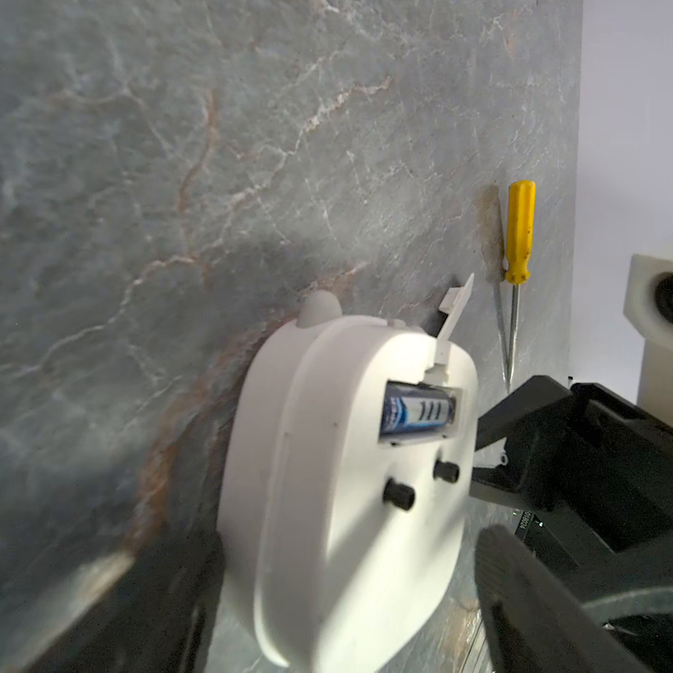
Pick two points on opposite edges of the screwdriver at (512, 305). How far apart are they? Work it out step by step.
Actual size ≈ 15.2 cm
Edge pixels: (507, 387), (522, 180)
Apparent size = √((522 − 507)² + (387 − 180)²) = 208 px
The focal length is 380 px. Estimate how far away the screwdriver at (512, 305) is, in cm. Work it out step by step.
Depth = focal length × actual size / apparent size = 380 × 15.2 / 208 = 27.8 cm
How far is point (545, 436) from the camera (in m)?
0.173
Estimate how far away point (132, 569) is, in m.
0.087
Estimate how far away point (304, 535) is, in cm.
8.3
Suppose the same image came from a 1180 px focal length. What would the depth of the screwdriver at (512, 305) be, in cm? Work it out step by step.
Depth = focal length × actual size / apparent size = 1180 × 15.2 / 208 = 86.2 cm
